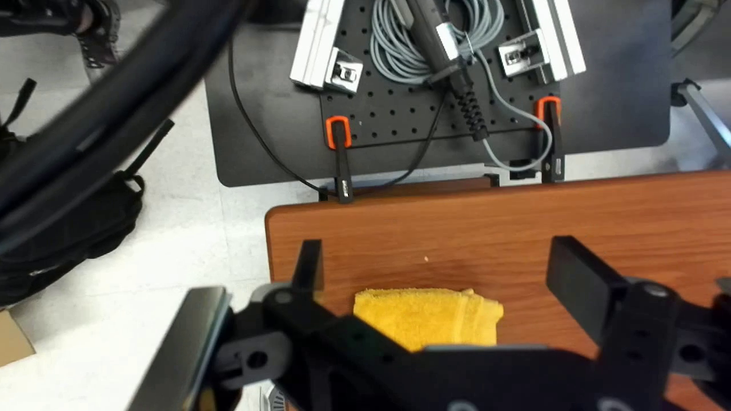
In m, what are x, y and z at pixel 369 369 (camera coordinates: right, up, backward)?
(0.000, -0.031, -0.081)

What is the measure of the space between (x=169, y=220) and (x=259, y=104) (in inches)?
35.71

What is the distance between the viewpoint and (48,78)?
45.07 inches

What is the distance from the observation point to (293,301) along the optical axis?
115 mm

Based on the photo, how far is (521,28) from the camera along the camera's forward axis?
504 mm

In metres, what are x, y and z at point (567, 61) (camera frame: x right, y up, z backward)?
(0.230, 0.169, -0.484)

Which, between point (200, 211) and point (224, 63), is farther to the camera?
point (200, 211)

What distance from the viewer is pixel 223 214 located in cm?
128.3

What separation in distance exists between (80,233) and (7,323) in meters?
0.360

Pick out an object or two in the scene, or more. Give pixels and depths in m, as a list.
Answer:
- folded yellow towel (440, 313): 0.508 m
- table (629, 222): 0.525 m

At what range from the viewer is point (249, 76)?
50.8 centimetres

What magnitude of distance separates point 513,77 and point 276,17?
11.62 inches

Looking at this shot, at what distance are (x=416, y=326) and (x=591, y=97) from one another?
0.358 m

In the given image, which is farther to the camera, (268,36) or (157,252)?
(157,252)

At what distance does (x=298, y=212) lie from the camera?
50.6 cm

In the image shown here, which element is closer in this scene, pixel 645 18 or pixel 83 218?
pixel 645 18

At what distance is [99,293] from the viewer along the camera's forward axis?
1.286m

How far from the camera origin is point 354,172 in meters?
0.531
